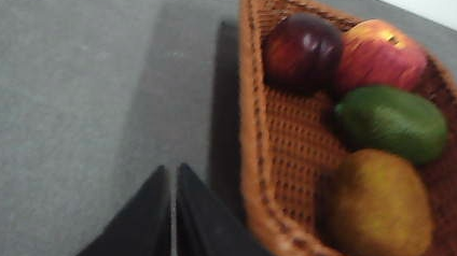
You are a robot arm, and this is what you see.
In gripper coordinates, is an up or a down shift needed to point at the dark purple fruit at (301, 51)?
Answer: down
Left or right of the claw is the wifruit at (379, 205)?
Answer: right
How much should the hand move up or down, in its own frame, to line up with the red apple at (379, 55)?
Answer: down: 2.3 in
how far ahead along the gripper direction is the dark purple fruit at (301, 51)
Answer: about 9.8 in
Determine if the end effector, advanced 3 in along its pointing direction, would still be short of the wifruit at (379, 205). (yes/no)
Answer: yes
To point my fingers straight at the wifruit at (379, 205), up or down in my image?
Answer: down
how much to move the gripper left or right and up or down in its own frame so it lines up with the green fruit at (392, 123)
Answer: right: 6.0 in / down: 3.5 in
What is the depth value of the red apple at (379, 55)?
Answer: about 15.1 in
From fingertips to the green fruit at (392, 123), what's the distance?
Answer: about 10.6 in
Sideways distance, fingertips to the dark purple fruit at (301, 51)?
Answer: right: 3.8 in
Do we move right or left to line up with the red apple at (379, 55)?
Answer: right
